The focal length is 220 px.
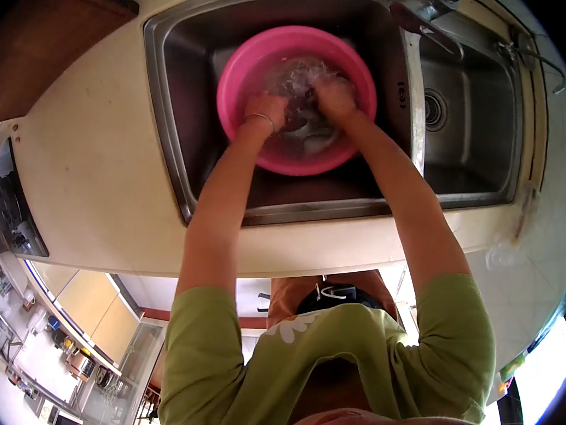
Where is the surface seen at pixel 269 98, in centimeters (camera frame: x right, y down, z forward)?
(-2.1, -20.1, 34.7)

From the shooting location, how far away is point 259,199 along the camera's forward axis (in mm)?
412

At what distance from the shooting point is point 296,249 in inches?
13.23

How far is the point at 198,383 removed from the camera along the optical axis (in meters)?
0.13

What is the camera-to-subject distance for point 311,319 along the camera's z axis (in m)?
0.25

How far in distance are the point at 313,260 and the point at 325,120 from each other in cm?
27.3

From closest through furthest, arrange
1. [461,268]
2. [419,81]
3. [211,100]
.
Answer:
[461,268]
[419,81]
[211,100]

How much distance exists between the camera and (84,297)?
39.46 inches

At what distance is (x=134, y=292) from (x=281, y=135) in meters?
2.02

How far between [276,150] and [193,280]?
0.959ft

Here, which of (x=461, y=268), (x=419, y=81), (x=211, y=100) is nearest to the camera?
(x=461, y=268)

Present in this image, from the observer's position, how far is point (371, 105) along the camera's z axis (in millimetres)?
350

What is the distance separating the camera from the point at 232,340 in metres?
0.18

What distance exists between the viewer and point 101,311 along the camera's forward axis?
1124mm

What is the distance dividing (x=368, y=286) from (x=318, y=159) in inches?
14.42

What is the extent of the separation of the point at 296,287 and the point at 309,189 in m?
0.27

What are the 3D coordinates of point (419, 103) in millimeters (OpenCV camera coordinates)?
(212, -167, 255)

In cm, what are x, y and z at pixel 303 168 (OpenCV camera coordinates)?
(3.9, -8.4, 40.9)

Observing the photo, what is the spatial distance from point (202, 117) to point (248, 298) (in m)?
1.28

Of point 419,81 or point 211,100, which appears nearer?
point 419,81

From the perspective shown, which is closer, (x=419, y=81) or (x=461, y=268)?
(x=461, y=268)

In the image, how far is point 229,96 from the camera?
0.36 metres
